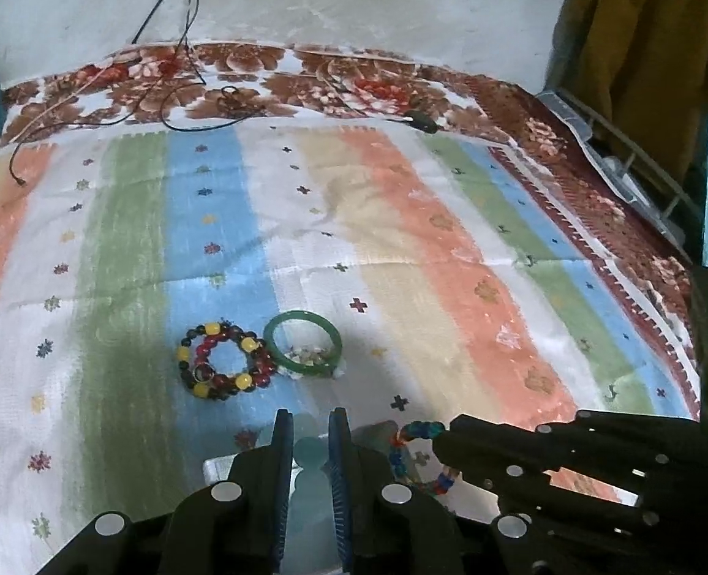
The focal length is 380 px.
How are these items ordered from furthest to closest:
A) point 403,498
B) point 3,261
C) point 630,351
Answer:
point 630,351 > point 3,261 > point 403,498

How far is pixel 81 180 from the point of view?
1.459 feet

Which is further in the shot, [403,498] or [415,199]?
[415,199]

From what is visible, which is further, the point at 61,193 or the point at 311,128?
the point at 311,128

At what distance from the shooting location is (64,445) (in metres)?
0.222

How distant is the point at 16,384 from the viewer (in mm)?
238

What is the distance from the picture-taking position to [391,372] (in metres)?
0.360

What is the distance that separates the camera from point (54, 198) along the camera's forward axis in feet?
1.342

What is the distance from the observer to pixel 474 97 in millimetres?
981

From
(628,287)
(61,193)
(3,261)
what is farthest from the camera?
(628,287)

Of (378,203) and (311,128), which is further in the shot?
(311,128)

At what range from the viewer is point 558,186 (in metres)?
0.874

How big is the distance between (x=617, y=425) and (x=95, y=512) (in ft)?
1.129

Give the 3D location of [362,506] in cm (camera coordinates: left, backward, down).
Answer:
(-0.3, -7.1, 4.7)

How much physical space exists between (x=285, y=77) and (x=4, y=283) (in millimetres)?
742

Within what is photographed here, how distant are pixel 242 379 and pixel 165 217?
255 millimetres

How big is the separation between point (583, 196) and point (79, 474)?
3.772ft

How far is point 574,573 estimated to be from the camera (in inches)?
1.80

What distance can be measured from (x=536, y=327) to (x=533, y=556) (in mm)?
470

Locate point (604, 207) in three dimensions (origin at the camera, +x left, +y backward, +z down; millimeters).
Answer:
(-700, -866, -241)

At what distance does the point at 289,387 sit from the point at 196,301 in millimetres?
134

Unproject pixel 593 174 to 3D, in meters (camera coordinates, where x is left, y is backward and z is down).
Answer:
(-0.756, -0.975, -0.371)

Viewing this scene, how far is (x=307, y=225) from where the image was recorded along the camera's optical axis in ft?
1.573
